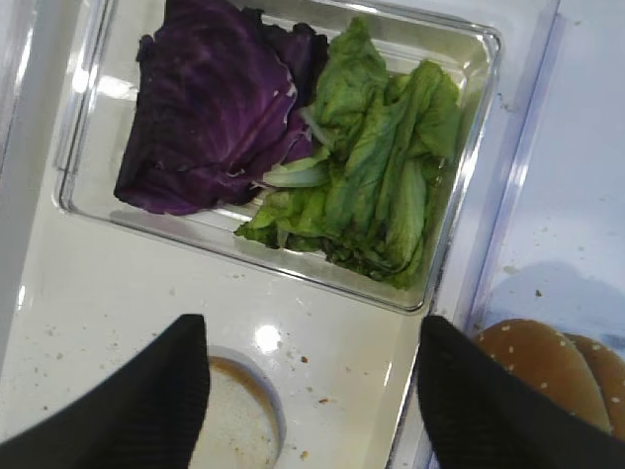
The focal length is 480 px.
What distance is point [359, 340] from the camera at? Tell me briefly. 11.0 in.
Along the viewing direction, how far away is point [79, 360]? Tell me briefly. 11.9 in or so.
What's the camera depth reading for point [572, 326]? Tell me briefly. Its depth is about 10.4 in.
